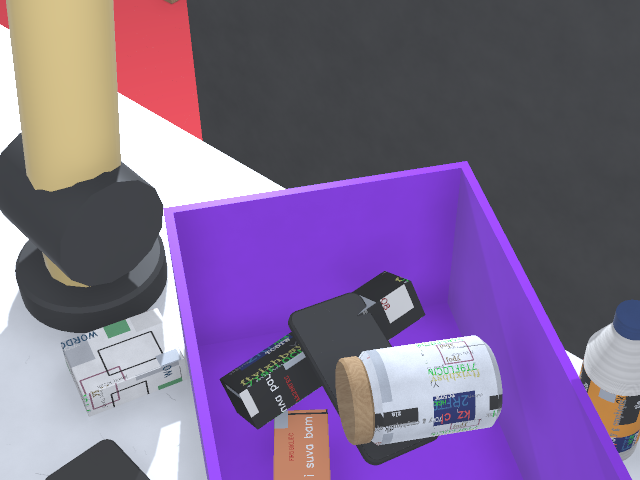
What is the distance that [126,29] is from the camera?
2.664m

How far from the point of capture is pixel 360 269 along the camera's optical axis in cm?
93.9

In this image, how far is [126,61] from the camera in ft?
8.392

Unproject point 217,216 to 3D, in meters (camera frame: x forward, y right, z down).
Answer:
(0.859, -0.085, -0.019)

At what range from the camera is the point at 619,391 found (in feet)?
2.628

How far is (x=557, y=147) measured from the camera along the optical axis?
51.97 inches

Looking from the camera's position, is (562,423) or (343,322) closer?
(562,423)

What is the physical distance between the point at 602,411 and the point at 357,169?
0.854m

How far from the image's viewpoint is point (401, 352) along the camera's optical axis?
772mm

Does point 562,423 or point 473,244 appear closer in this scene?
point 562,423

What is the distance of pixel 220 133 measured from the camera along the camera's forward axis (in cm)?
183.6

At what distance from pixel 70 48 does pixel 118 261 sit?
215 mm

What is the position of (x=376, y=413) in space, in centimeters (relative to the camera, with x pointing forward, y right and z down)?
(75.1, 4.1, 12.5)

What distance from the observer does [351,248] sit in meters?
0.919

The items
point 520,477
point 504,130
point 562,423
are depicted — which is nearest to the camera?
point 562,423

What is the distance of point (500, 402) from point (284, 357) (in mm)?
184

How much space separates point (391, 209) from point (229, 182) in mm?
289

